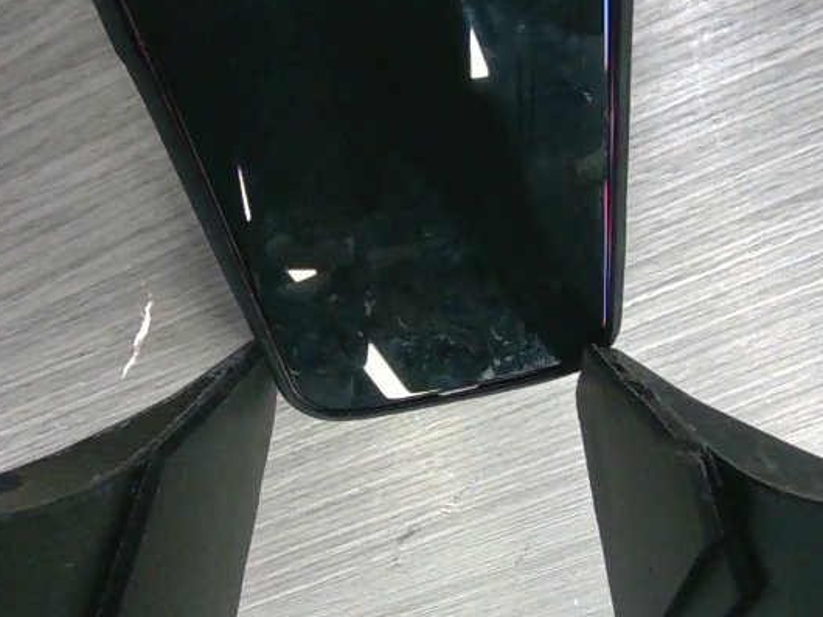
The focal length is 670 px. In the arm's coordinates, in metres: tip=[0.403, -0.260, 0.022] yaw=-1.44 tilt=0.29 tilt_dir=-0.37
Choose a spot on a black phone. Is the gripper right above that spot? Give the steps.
Black phone: pixel (370, 42)
Going straight down, the gripper lands at: (436, 353)
Offset right in the image ≈ -0.011 m
Offset up in the image ≈ 0.070 m
Image right, in the arm's axes = (cos(yaw), sin(yaw)) = (cos(-1.44), sin(-1.44)) = (0.130, -0.991)
Image up, in the arm's axes = (-sin(yaw), cos(yaw)) = (0.991, 0.130)
Move = offset right · image right + offset up · image up = -0.011 · (0.130, -0.991) + 0.070 · (0.991, 0.130) = (0.068, 0.020) m
New position = tip + move = (0.403, -0.260) + (0.068, 0.020) = (0.471, -0.240) m
Length of the move = √(0.068² + 0.020²) = 0.071 m
Lined up (within 0.02 m)? 0.071 ≥ 0.02, so no
